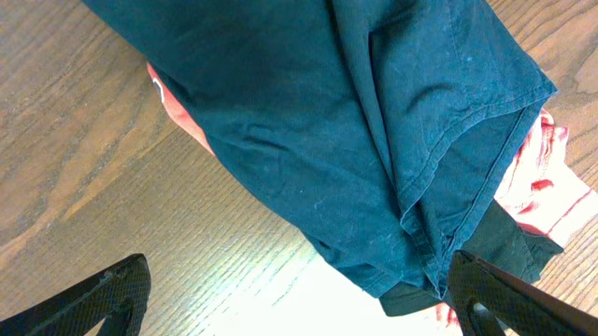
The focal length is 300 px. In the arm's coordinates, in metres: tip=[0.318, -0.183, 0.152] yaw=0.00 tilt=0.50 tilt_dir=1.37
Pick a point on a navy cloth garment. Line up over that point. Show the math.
Navy cloth garment: at (362, 101)
Where the gripper would land: (275, 219)
Gap right in the picture ≈ 0.058 m
Gap up in the picture ≈ 0.089 m
Picture right, in the arm's axes = (cos(yaw), sin(yaw)) = (cos(0.00), sin(0.00)) = (1.000, 0.000)
Picture up, in the arm's axes = (-sin(yaw), cos(yaw)) = (0.000, 1.000)
Move = gap right * picture right + gap up * picture up = 0.058 * (1.000, 0.000) + 0.089 * (0.000, 1.000) = (0.058, 0.089) m
Goal = tip + move = (0.318, -0.183) + (0.058, 0.089) = (0.376, -0.094) m
Length of the move = sqrt(0.058^2 + 0.089^2) = 0.106 m
Lined up before the move (within 0.02 m)? 0.106 >= 0.02, so no
